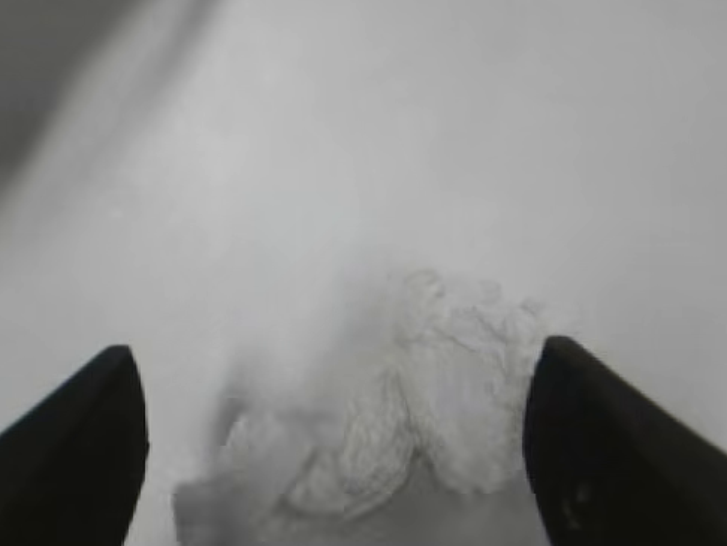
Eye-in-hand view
Q1. Depth reading at the point at column 465, row 284? No need to be exact. Say it as you would aloud.
A1. Seventeen centimetres

Q2. Let me know the depth of the point at column 62, row 11. No need to be exact. Say it as you would aloud.
A2. Seventeen centimetres

Q3. Please report the distance between the lens and the point at column 310, row 370. No need to be exact. Say it as you would aloud.
A3. Seventeen centimetres

Q4. What's the distance to the point at column 567, row 299 from the camera position? No need to be exact. Say it as you would aloud.
A4. Seventeen centimetres

Q5. Estimate how far from the lens the point at column 555, row 287 is. No need to be exact. Say it as you would aloud.
A5. Seventeen centimetres

Q6. Calculate the distance from the point at column 567, row 299 to the point at column 310, row 370. No need to be exact. Say it as you would aloud.
A6. Six centimetres

Q7. Give the depth of the point at column 467, row 424 relative to the camera. No need to be exact. Say it as you would aloud.
A7. Seventeen centimetres

